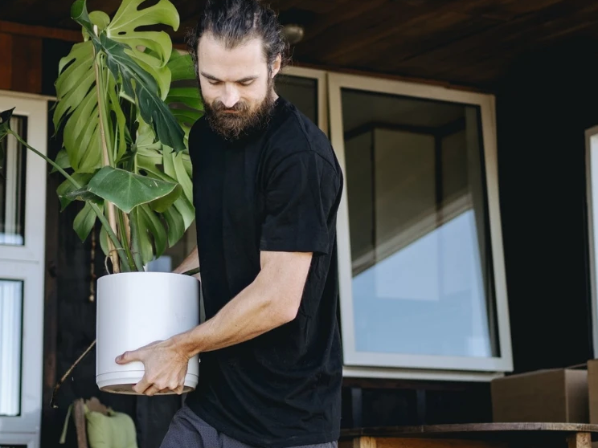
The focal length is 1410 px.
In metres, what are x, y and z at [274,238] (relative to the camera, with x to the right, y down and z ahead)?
(-0.05, 0.03, 2.82)

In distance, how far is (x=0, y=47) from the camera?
220 inches

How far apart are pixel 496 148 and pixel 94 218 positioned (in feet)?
9.62

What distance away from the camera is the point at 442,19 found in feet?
18.4

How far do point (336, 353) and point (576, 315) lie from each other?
3.29 meters

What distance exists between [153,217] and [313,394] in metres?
1.14

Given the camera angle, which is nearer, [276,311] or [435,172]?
[276,311]

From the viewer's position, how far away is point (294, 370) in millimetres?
2904

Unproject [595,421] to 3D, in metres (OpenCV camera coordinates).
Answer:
(1.10, 0.74, 5.27)

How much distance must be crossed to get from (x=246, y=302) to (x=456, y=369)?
3.44m

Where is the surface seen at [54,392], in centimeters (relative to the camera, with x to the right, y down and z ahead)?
(-95, 65, 545)

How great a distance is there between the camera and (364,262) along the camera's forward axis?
6.09m

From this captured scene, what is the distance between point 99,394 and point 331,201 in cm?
290

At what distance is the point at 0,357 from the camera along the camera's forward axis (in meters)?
5.47

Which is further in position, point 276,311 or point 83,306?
point 83,306

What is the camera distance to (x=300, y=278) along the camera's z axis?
2823 millimetres

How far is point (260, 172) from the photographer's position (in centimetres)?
292

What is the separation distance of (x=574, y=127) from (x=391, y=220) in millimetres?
904

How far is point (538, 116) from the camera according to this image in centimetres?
634

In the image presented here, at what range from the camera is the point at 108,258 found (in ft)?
12.0

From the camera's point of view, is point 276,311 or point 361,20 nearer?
point 276,311
